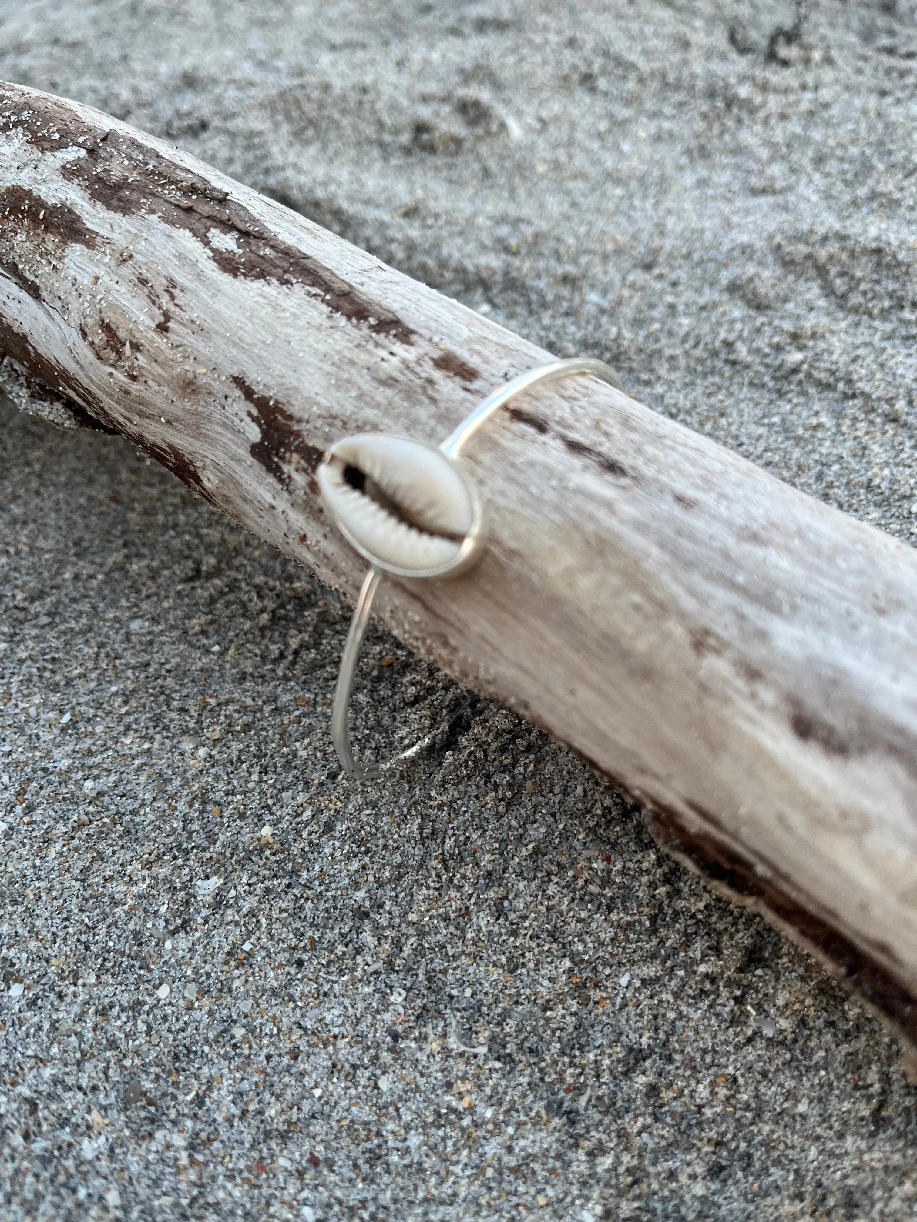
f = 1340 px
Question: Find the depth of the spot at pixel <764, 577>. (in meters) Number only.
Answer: 0.157

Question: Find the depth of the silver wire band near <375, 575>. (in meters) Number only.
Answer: 0.165

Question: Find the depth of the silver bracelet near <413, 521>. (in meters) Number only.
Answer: 0.162

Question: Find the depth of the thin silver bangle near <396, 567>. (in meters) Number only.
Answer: 0.160

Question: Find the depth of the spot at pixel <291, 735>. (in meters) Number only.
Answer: 0.202

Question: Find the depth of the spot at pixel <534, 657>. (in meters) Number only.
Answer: 0.162

